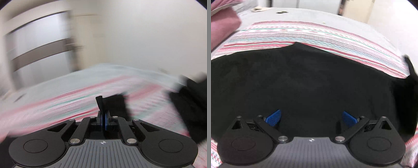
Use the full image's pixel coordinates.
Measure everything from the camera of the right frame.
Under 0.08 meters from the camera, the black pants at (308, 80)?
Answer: Nope
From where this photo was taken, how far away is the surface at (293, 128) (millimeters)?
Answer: Approx. 136 millimeters
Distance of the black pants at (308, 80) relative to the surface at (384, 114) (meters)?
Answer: Approx. 0.190 meters
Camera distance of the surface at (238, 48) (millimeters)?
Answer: Approx. 237 millimeters
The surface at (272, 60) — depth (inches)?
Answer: Approx. 8.3 inches
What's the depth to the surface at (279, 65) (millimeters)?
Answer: Approx. 204 millimeters
